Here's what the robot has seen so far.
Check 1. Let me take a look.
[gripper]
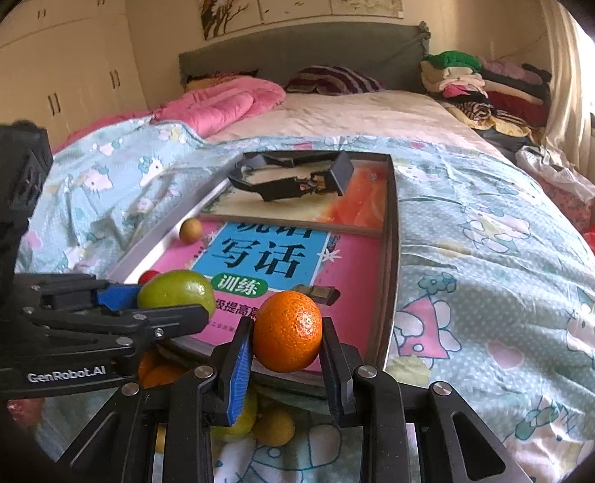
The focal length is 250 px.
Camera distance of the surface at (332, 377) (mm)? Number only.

77

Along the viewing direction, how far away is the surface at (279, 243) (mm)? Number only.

227

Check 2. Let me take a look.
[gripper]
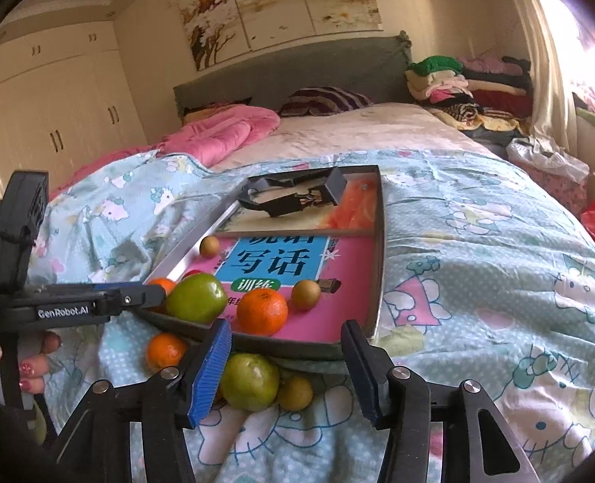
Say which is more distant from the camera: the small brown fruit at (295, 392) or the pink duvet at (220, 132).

pink duvet

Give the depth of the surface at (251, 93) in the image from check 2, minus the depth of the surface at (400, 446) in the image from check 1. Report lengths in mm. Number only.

1827

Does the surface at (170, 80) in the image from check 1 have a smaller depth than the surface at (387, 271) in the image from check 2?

no

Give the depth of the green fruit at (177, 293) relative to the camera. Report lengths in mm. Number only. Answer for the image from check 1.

145

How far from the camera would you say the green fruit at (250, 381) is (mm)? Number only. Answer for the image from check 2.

128

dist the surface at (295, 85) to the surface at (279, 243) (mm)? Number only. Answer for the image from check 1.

1592

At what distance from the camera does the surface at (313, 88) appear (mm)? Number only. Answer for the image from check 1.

1348

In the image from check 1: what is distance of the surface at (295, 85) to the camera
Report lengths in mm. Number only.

1430

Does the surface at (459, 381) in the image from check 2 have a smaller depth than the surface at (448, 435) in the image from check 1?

no

